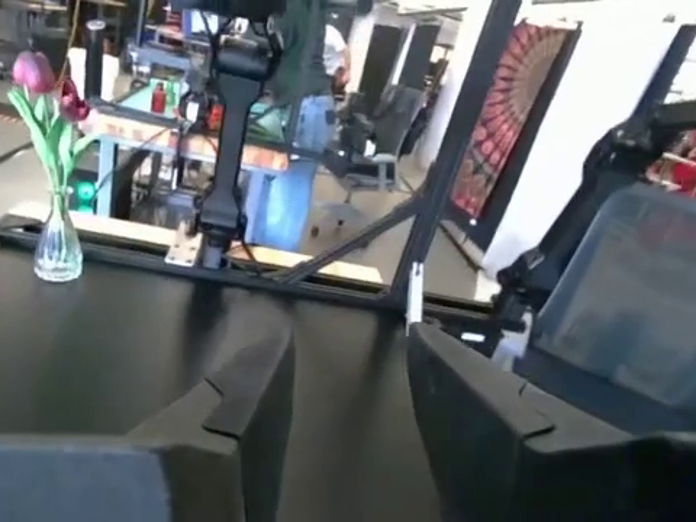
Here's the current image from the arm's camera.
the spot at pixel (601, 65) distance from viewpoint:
267 cm
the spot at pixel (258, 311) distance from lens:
80 cm
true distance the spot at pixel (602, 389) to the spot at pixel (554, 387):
18 cm
